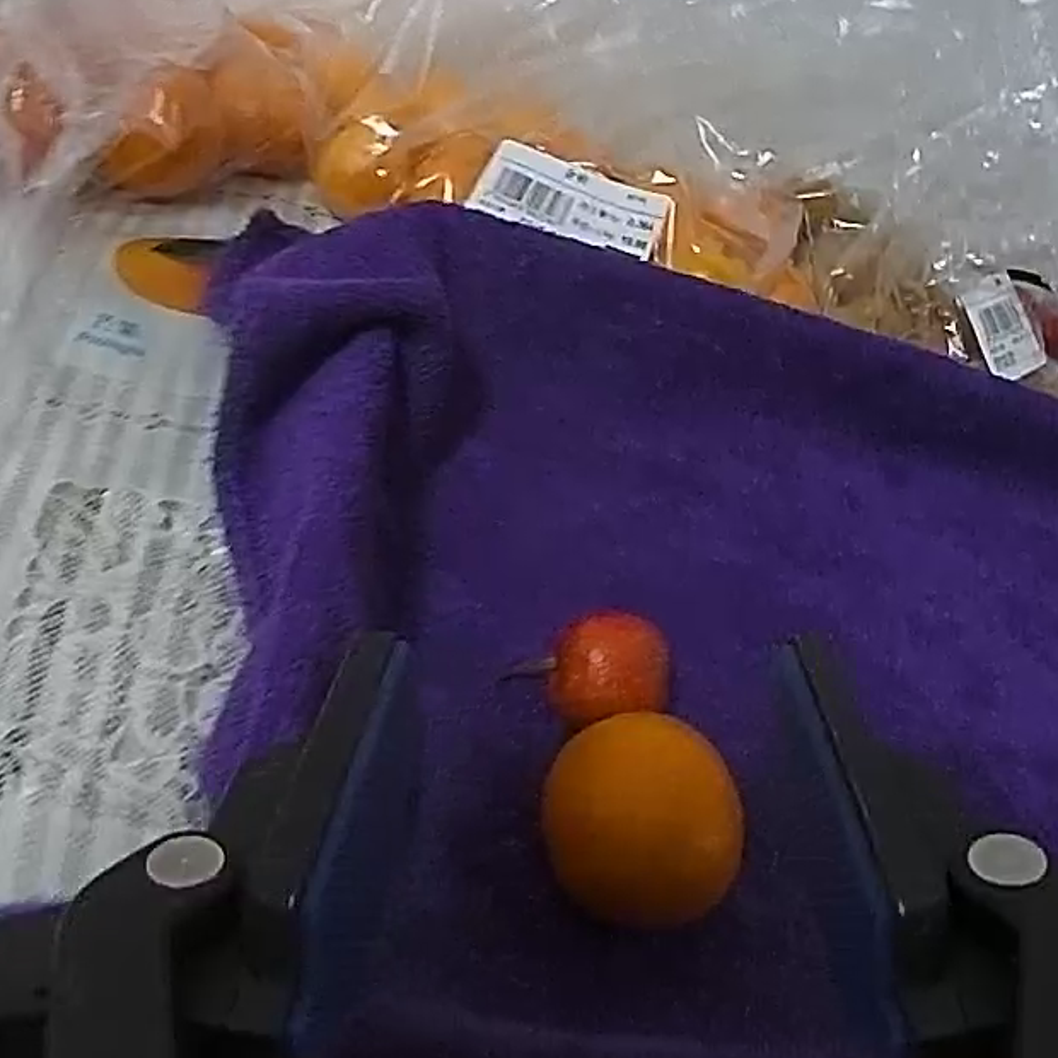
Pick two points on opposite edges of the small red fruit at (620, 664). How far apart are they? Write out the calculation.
Actual span ≈ 2.2 cm
Opposite edges: (548, 680), (670, 654)
Span in the image = √((670 - 548)² + (680 - 654)²) = 125 px
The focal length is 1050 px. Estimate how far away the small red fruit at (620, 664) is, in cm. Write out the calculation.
Distance from the camera = focal length × actual span / span in the image = 1050 × 2.2 / 125 = 18.5 cm
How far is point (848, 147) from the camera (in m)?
0.370
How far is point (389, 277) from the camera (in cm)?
22.2
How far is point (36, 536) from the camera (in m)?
0.183
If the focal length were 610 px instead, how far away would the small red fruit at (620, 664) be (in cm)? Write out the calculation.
Distance from the camera = focal length × actual span / span in the image = 610 × 2.2 / 125 = 10.7 cm
